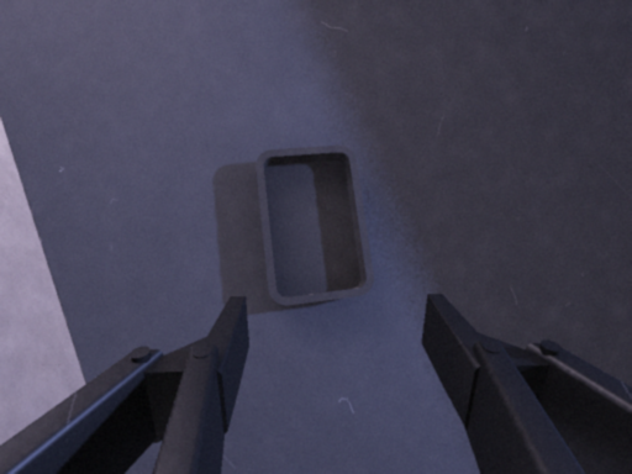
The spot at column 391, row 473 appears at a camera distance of 9 inches.
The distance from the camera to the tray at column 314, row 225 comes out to 9 inches.
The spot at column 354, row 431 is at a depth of 9 inches.
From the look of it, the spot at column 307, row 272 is 9 inches from the camera.
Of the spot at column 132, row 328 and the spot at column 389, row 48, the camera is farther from the spot at column 389, row 48.
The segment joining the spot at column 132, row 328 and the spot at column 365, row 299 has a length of 6 inches.
